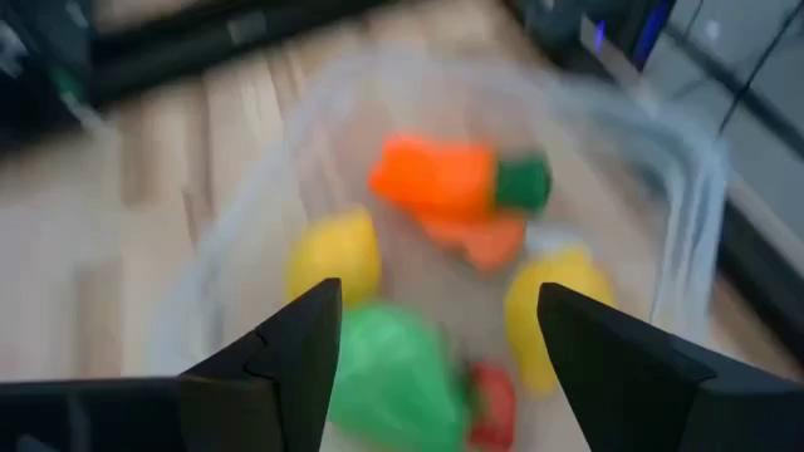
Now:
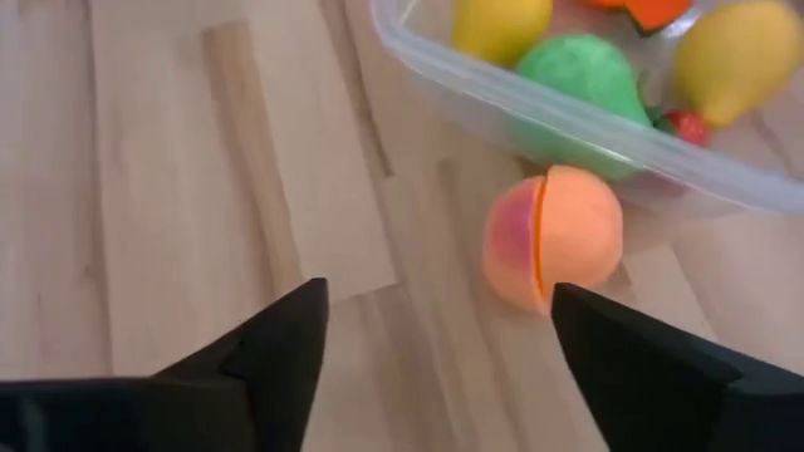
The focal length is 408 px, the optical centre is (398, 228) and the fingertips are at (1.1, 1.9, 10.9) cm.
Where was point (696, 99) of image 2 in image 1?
[520, 353]
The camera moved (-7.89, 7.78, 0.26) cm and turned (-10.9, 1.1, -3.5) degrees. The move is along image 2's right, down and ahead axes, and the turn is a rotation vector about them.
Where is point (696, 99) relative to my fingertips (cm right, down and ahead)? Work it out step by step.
Same point in image 1: (520, 353)
Lens distortion: small
With the camera's turn undone = (520, 353) rotated by (10.9, -1.1, 3.5) degrees = (502, 278)
Parallax in x = 502 - 696 = -194 px
Pixels from centre = 502 - 398 = 104 px
Depth = (focal length × move right - pixels from centre × move ahead) / parallax = (408 × (-7.89) - 104 × 0.26) / (-194) = (-3219.12 - 27.04) / (-194) = -3246.16 / (-194) = 16.7 cm
Right of the camera ≈ 12.3 cm
Down from the camera ≈ -5.4 cm
From the fingertips = (right, down, depth) - fingertips = (12.3, -5.4, 16.7) - (1.1, 1.9, 10.9) = (11.2, -7.3, 5.8) cm
Between the fingers? no
